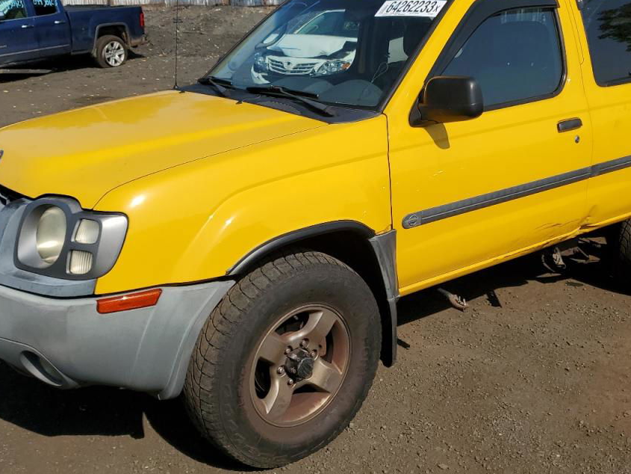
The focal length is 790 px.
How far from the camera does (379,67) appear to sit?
144 inches

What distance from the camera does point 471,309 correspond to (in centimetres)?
494

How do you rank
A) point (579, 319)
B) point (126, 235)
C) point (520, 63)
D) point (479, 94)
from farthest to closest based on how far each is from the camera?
point (579, 319), point (520, 63), point (479, 94), point (126, 235)

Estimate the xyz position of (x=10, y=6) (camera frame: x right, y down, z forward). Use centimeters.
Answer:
(-576, -435, 1495)

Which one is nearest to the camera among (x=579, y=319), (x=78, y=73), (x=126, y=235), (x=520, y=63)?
(x=126, y=235)

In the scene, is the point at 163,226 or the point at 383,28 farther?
the point at 383,28

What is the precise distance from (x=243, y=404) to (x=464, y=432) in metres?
1.12

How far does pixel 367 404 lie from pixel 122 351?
1.44 meters

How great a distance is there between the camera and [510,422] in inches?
145

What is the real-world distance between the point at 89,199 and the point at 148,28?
20834mm

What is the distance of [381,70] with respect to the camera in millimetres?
3641

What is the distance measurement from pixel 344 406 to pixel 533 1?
2232 mm

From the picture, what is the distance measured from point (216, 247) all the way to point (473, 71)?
1630mm

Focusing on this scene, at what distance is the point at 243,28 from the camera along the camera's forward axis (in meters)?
21.8

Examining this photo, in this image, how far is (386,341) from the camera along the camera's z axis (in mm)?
3651

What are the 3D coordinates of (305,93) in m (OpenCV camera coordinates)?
(-0.05, -0.69, 3.80)

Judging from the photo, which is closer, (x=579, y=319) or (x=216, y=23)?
(x=579, y=319)

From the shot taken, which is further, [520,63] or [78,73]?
[78,73]

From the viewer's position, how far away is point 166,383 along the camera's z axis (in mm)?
2959

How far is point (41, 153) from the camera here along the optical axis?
10.7 feet

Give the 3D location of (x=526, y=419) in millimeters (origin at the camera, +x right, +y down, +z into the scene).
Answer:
(1004, 863, 3710)

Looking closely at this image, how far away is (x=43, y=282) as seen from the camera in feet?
9.23

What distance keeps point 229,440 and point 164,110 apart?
1.66 meters
